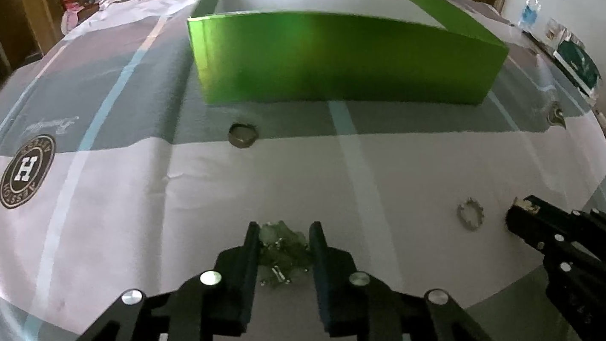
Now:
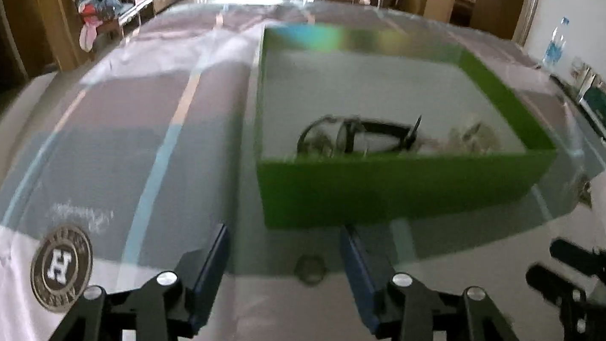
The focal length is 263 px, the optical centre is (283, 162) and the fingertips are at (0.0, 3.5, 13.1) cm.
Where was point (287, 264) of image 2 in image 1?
[220, 132]
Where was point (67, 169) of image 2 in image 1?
[44, 99]
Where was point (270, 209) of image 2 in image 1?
[206, 81]
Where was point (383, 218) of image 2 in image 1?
[320, 98]
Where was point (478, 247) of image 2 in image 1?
[427, 133]
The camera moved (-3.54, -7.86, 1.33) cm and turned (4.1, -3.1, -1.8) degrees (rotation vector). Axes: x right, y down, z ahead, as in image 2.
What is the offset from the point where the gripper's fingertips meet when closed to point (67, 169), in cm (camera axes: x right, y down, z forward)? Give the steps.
Same point in image 1: (44, 99)
Lens distortion: too large to triangulate
Depth ≈ 21.9 cm
Right of the camera ≈ -24.0 cm
Down from the camera ≈ 0.8 cm
From the fingertips = (right, down, depth) − fingertips = (-24.0, 0.8, 21.9) − (0.0, 3.5, 13.1) = (-24.0, -2.7, 8.8) cm
Would closing now pinch that exact spot? no
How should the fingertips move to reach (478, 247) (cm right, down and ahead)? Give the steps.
Same point in image 1: (427, 133)
Lens distortion: too large to triangulate
Depth ≈ 16.7 cm
Right of the camera ≈ 16.4 cm
Down from the camera ≈ 7.2 cm
From the fingertips = (right, down, depth) − fingertips = (16.4, 7.2, 16.7) − (0.0, 3.5, 13.1) = (16.4, 3.7, 3.6) cm
Would closing now pinch that exact spot? no
